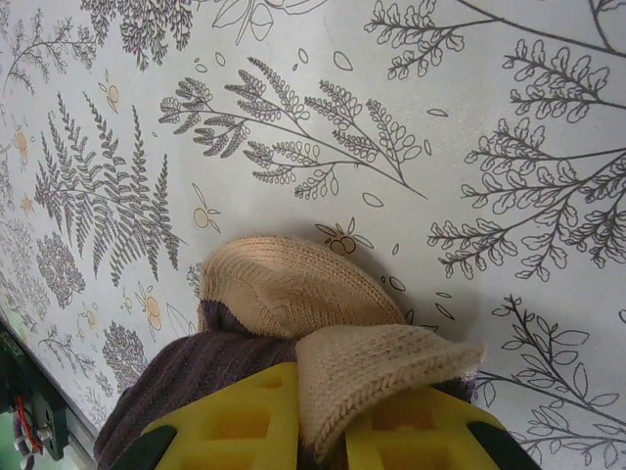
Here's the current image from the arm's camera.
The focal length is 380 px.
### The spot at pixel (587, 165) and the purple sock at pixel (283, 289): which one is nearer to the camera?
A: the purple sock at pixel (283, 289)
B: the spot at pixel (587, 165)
B

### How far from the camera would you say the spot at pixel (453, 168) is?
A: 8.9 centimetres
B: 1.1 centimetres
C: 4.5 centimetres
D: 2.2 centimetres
A

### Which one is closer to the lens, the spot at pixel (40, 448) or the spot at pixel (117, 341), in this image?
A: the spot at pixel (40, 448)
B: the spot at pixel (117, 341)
B

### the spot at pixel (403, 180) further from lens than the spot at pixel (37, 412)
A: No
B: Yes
A

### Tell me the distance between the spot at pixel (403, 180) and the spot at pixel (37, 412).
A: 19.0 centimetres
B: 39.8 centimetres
B

